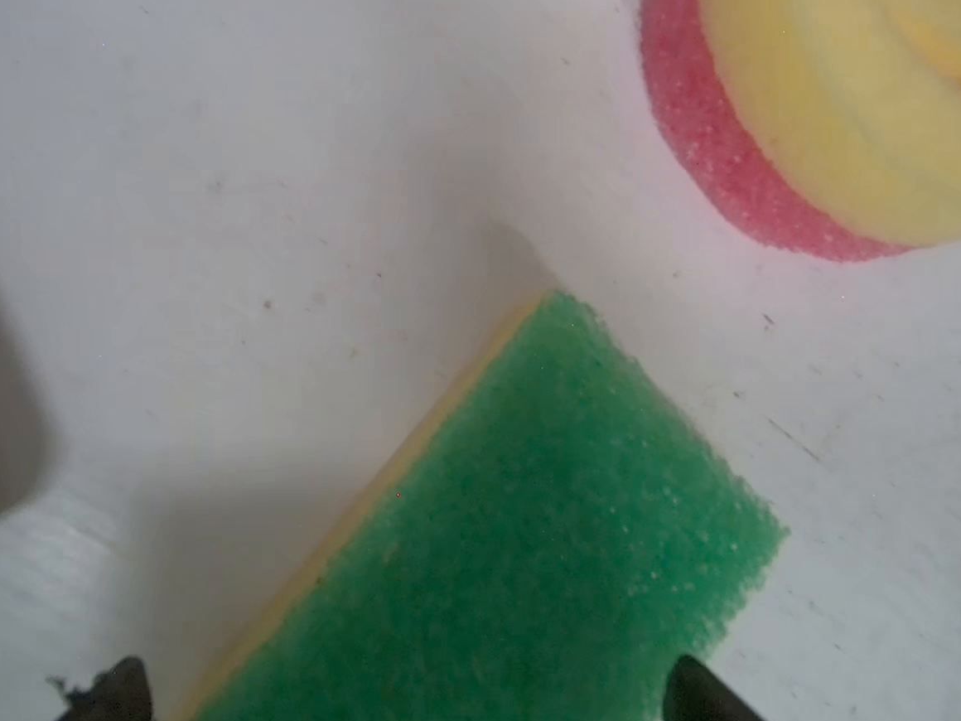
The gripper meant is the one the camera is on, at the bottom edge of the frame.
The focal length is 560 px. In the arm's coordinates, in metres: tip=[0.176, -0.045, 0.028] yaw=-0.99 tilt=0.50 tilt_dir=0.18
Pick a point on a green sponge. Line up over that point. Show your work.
Green sponge: at (427, 718)
Where the gripper would land: (395, 676)
Offset right in the picture ≈ 0.006 m
Offset up in the picture ≈ -0.007 m
Picture right, in the arm's axes = (cos(yaw), sin(yaw)) = (cos(-0.99), sin(-0.99)) = (0.549, -0.836)
Picture up, in the arm's axes = (-sin(yaw), cos(yaw)) = (0.836, 0.549)
Move = offset right × picture right + offset up × picture up = 0.006 × (0.549, -0.836) + (-0.007) × (0.836, 0.549) = (-0.003, -0.009) m
Goal = tip + move = (0.176, -0.045) + (-0.003, -0.009) = (0.173, -0.054) m
Length of the move = √((-0.003)² + (-0.009)²) = 0.009 m
Lined up before moving (within 0.02 m)? 0.009 < 0.02, so yes
